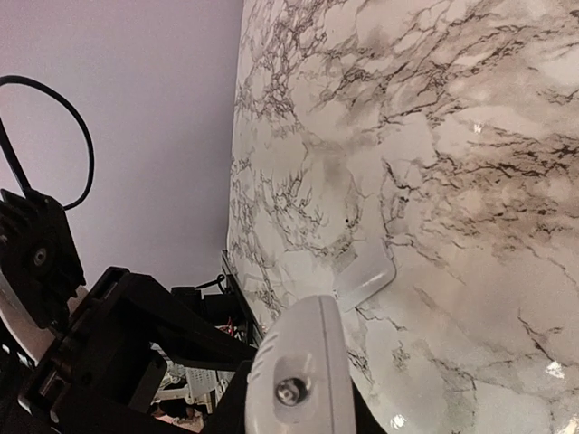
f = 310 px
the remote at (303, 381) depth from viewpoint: 6.4 cm.
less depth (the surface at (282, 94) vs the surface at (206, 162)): The surface at (282, 94).
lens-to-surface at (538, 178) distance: 8.5 cm.
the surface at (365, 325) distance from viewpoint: 19.3 cm.
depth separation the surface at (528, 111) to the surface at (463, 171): 3.4 cm.
